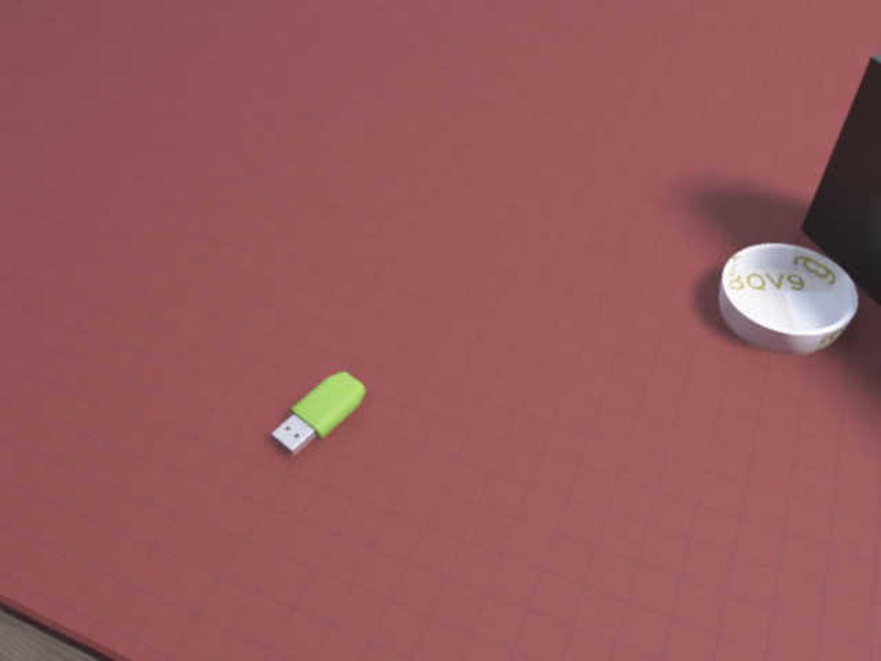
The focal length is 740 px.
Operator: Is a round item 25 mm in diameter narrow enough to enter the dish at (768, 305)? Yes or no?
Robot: Yes
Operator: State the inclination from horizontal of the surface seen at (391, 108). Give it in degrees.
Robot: 0
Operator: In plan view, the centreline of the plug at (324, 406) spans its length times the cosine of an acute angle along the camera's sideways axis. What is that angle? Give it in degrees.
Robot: 49
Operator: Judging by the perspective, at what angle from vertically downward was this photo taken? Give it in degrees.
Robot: 41
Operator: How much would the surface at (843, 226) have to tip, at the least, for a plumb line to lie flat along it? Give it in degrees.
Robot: 0
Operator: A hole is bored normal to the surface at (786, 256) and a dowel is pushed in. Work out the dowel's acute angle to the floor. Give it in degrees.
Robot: 4
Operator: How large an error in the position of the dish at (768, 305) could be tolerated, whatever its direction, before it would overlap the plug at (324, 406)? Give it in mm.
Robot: 156
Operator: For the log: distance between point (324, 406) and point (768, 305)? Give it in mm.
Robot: 195
